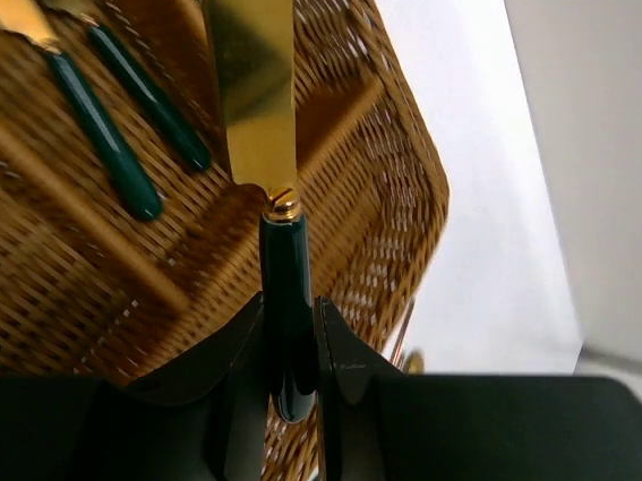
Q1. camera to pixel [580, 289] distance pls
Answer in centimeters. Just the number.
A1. 78.8

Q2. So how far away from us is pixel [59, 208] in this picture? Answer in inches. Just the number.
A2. 5.9

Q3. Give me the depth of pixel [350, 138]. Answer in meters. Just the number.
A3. 0.320

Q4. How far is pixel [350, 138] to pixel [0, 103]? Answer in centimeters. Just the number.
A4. 20.9

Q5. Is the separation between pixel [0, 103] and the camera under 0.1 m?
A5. nope

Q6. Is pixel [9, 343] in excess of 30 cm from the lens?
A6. nope

